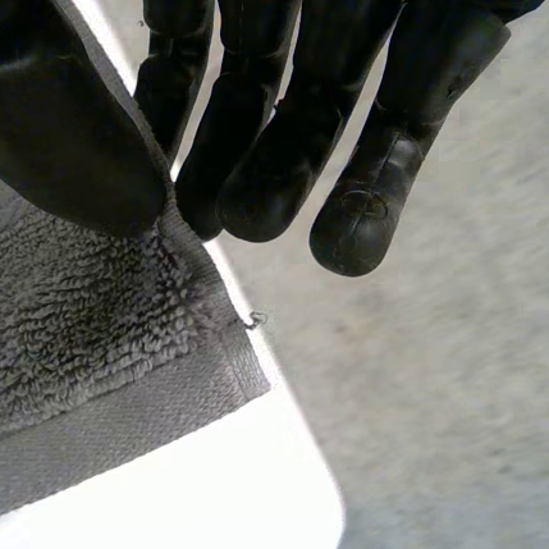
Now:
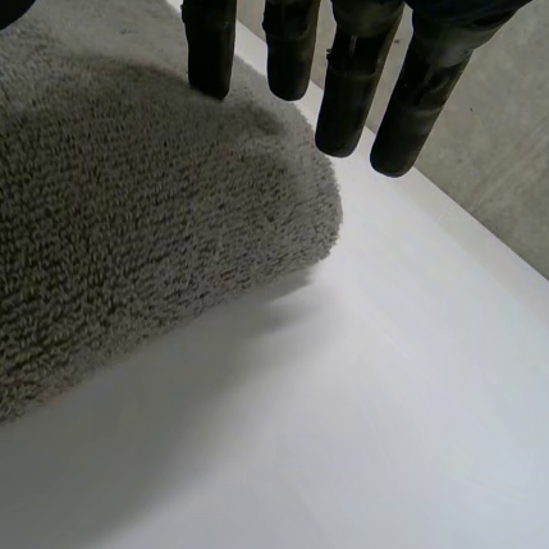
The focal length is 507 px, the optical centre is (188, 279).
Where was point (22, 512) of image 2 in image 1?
out of view
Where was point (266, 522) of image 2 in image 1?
out of view
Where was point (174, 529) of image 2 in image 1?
out of view
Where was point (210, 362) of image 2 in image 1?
out of view
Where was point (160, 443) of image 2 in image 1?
out of view
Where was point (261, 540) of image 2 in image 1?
out of view
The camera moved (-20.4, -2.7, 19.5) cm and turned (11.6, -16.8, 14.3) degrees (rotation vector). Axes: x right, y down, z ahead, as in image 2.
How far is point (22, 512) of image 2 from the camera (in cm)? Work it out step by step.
In image 1: out of view, so can't triangulate
Depth ≈ 11.5 cm
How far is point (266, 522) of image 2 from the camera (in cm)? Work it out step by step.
In image 1: out of view, so can't triangulate
Depth ≈ 14.3 cm
